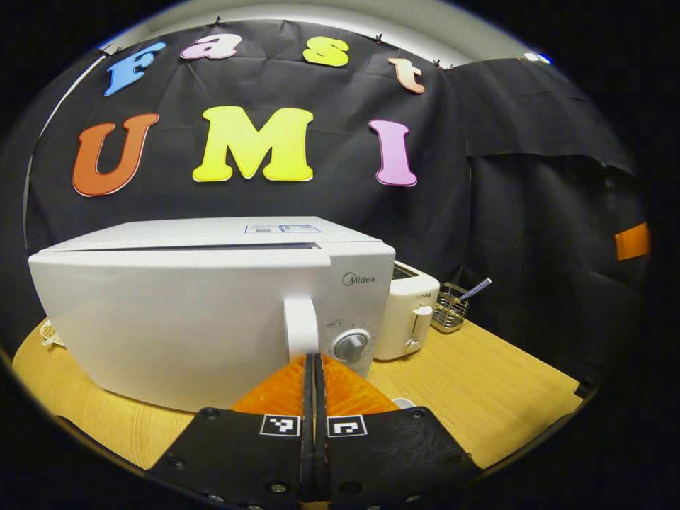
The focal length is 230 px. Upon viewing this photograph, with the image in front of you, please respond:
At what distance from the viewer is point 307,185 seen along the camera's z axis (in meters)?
0.64

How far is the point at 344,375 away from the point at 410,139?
883mm

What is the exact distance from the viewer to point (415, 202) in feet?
2.54

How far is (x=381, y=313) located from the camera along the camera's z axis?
21.5cm

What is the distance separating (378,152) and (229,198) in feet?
1.68

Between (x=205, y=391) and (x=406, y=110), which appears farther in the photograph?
(x=406, y=110)

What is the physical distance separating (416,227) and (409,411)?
31.02 inches

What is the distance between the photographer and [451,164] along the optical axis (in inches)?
31.32

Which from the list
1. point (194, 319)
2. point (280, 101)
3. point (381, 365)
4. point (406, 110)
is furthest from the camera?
point (406, 110)

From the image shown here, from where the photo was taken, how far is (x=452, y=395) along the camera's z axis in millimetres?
260

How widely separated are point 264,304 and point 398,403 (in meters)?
0.23

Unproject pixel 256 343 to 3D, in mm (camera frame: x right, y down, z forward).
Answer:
(-66, 82, 161)

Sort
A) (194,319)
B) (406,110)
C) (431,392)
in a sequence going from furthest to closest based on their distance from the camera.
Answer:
(406,110) → (431,392) → (194,319)

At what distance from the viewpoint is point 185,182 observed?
0.48 meters

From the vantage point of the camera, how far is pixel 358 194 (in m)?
0.69

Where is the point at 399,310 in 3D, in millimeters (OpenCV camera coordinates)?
(89, 92, 317)

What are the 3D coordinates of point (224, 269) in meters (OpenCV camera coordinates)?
(-0.077, 0.011, 0.138)

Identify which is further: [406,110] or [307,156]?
[406,110]

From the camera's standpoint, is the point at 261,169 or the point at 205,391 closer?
the point at 205,391

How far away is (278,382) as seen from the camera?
99 millimetres

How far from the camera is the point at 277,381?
10.1 centimetres

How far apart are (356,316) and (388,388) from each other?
195 millimetres
